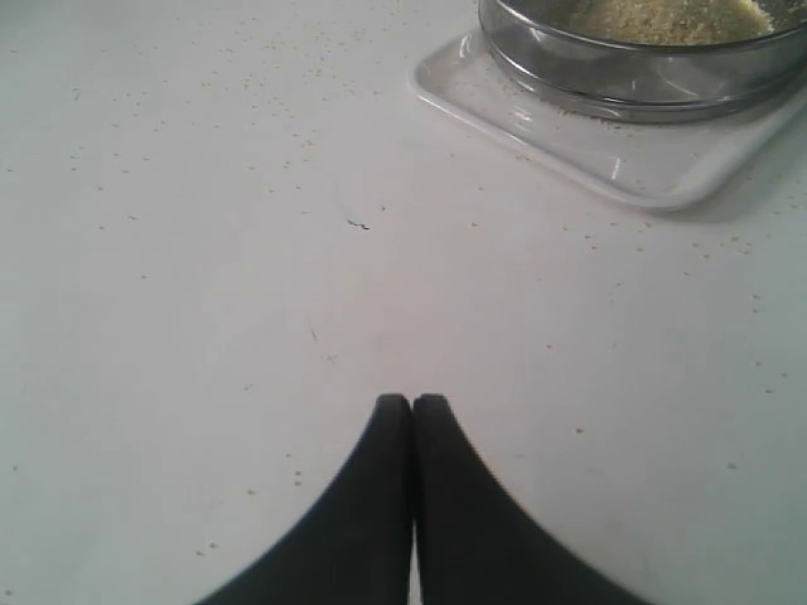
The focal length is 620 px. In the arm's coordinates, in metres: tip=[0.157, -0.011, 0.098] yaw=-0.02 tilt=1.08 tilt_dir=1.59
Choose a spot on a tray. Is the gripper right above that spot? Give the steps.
Tray: at (629, 170)
Going straight down, the gripper lands at: (429, 584)
Gap right in the image: about 0.105 m
Gap up in the image: about 0.192 m
Image right, in the arm's axes = (cos(yaw), sin(yaw)) = (cos(-0.02), sin(-0.02)) = (1.000, -0.020)
Image up, in the arm's axes = (-sin(yaw), cos(yaw)) = (0.020, 1.000)
Move = gap right * image right + gap up * image up = 0.105 * (1.000, -0.020) + 0.192 * (0.020, 1.000) = (0.109, 0.190) m
Goal = tip + move = (0.157, -0.011) + (0.109, 0.190) = (0.266, 0.179) m
Distance to move = sqrt(0.109^2 + 0.190^2) = 0.219 m
Lined up (within 0.02 m)? 0.219 >= 0.02, so no
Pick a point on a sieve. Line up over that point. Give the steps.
Sieve: at (629, 71)
Going straight down, the gripper lands at: (429, 584)
Gap right in the image: about 0.106 m
Gap up in the image: about 0.228 m
Image right, in the arm's axes = (cos(yaw), sin(yaw)) = (cos(-0.02), sin(-0.02)) = (1.000, -0.020)
Image up, in the arm's axes = (-sin(yaw), cos(yaw)) = (0.020, 1.000)
Move = gap right * image right + gap up * image up = 0.106 * (1.000, -0.020) + 0.228 * (0.020, 1.000) = (0.111, 0.226) m
Goal = tip + move = (0.157, -0.011) + (0.111, 0.226) = (0.268, 0.215) m
Distance to move = sqrt(0.111^2 + 0.226^2) = 0.252 m
Lined up to begin with (within 0.02 m)? 0.252 >= 0.02, so no
